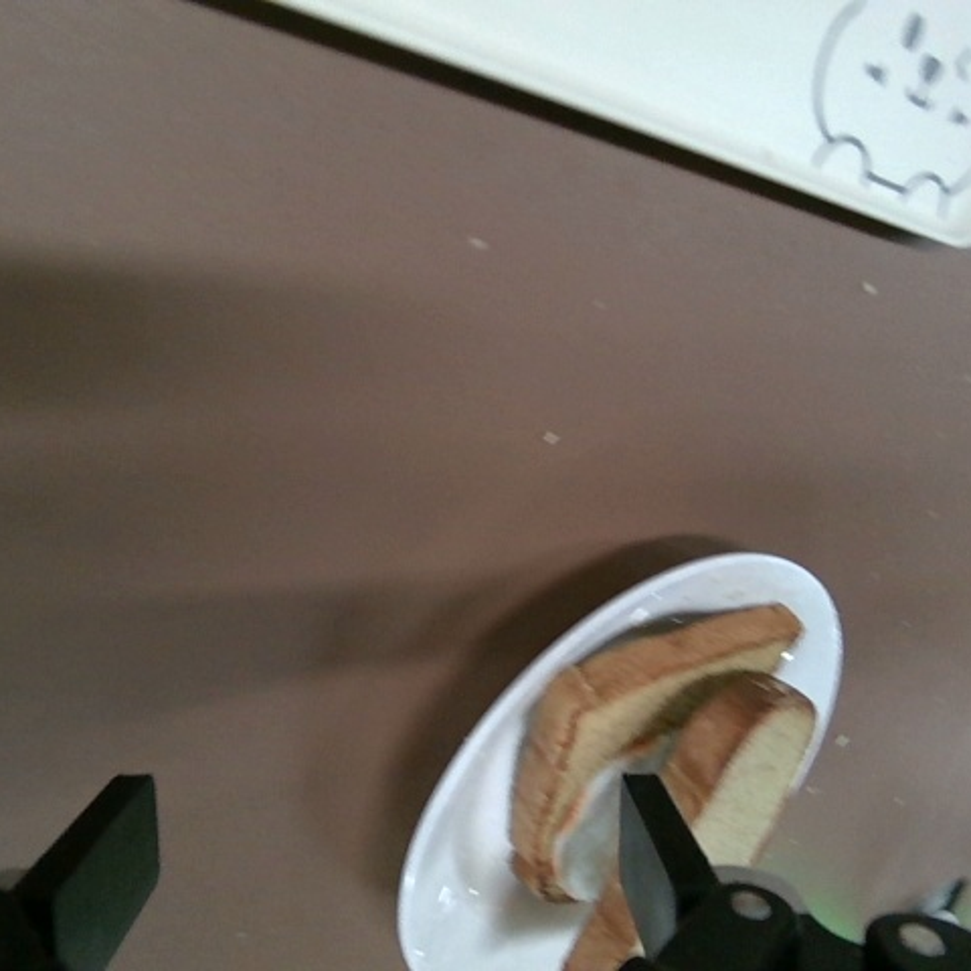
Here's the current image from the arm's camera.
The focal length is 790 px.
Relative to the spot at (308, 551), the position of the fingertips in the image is lower.
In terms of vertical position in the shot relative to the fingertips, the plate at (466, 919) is further down.
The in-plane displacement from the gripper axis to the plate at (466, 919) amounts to 2.1 cm right and 12.3 cm down.
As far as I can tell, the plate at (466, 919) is 31.6 cm from the camera.
